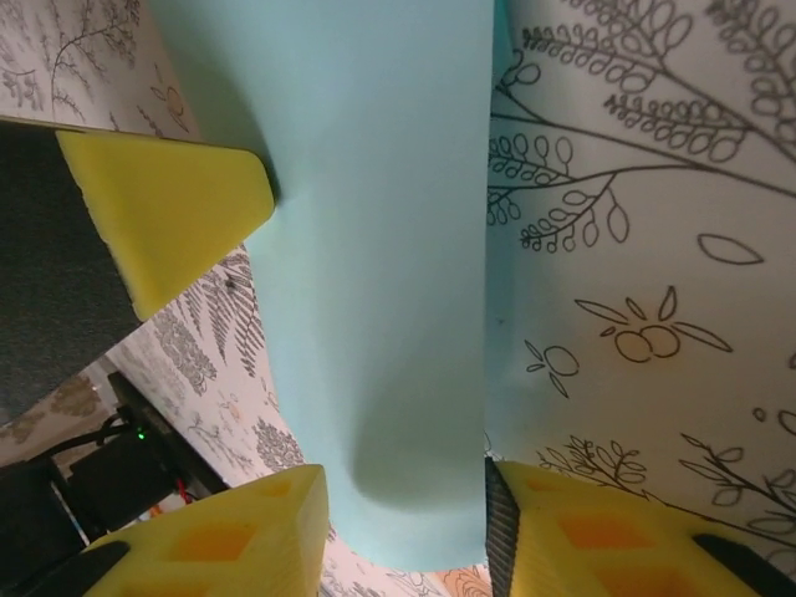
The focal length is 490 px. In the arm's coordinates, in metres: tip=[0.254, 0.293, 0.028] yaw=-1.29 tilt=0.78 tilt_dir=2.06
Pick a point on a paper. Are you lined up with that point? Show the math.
Paper: pixel (373, 249)
Going straight down, the gripper lands at: (442, 451)
Error right in the picture ≈ -0.020 m
Error up in the picture ≈ 0.038 m
Picture right, in the arm's axes = (cos(yaw), sin(yaw)) = (cos(-1.29), sin(-1.29)) = (0.277, -0.961)
Picture up, in the arm's axes = (-sin(yaw), cos(yaw)) = (0.961, 0.277)
Move = error right · picture right + error up · picture up = -0.020 · (0.277, -0.961) + 0.038 · (0.961, 0.277) = (0.031, 0.030) m
New position = tip + move = (0.254, 0.293) + (0.031, 0.030) = (0.285, 0.323) m
Distance to move = √(0.031² + 0.030²) = 0.043 m
Lined up (within 0.02 m)? 0.043 ≥ 0.02, so no
